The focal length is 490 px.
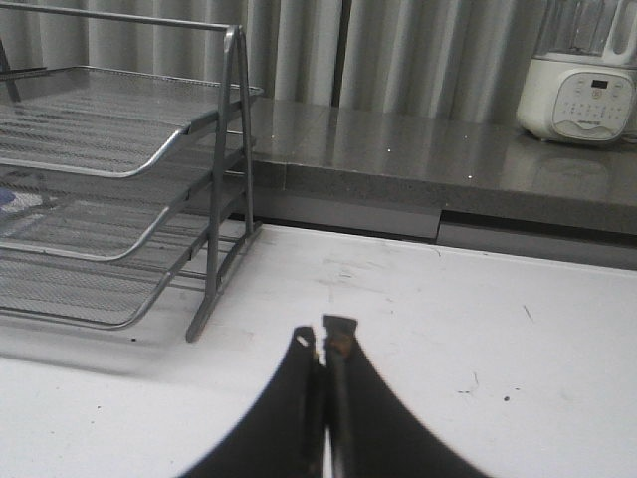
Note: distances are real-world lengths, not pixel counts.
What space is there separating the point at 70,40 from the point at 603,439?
1409mm

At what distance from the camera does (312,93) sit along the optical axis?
127.6 cm

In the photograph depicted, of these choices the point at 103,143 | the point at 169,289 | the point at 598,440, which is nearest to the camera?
the point at 598,440

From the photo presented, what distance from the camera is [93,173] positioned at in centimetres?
36.1

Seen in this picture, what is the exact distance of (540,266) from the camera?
666 millimetres

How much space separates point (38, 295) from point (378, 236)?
0.429 m

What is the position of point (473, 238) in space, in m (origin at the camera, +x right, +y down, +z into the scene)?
(0.221, 0.015, 0.690)

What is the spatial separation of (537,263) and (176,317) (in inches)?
18.93

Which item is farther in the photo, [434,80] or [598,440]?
[434,80]

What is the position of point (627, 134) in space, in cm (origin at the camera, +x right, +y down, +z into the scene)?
(66.1, -19.6, 104.8)

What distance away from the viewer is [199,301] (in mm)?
504

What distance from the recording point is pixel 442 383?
42.1 centimetres

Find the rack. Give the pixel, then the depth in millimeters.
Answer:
(99,169), 366 millimeters

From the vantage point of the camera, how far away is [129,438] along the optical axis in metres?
0.336

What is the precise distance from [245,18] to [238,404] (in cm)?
109.5

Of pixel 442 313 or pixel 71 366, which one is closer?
pixel 71 366

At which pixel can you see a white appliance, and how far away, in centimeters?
[585,84], 90.4 centimeters

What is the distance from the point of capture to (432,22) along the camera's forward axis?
121.0 cm

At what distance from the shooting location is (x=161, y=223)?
38.0 centimetres
